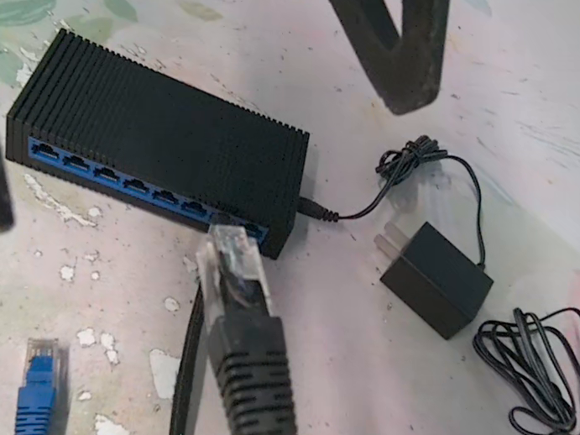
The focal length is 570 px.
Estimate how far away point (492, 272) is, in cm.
35.5
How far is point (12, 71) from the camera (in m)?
0.301
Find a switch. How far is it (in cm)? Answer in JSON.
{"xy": [159, 128], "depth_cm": 28.1}
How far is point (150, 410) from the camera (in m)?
0.239
